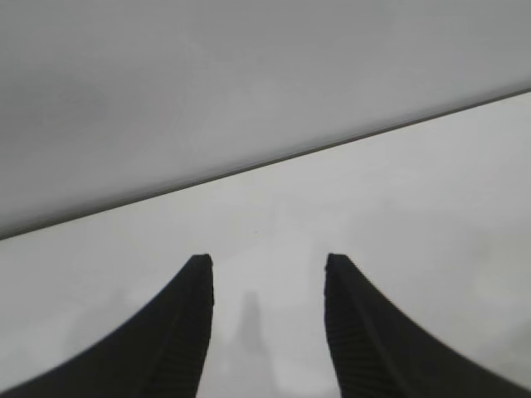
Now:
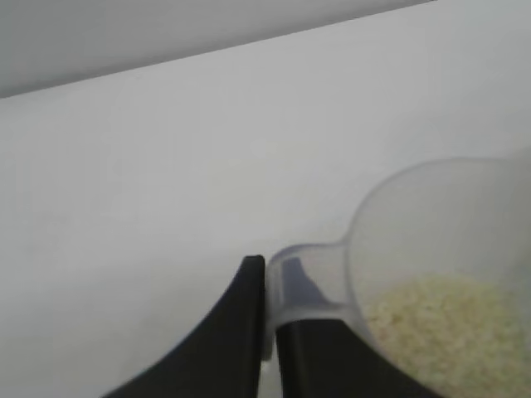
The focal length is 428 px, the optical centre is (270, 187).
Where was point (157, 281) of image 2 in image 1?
out of view
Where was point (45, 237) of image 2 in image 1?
out of view
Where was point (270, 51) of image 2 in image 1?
[215, 181]
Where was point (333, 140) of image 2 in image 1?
[278, 373]
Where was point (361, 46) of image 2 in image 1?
[321, 185]
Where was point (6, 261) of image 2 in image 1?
out of view
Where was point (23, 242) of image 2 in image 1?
out of view
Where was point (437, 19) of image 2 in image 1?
[408, 142]
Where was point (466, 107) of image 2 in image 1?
hidden
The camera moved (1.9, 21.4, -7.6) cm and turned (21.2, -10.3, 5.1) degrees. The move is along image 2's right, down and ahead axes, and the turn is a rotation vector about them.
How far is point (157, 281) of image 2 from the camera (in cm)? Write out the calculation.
Same point in image 1: out of view, so can't triangulate
Depth: about 19.8 cm
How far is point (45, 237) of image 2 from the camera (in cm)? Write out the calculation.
Same point in image 1: out of view, so can't triangulate
Depth: about 22.3 cm
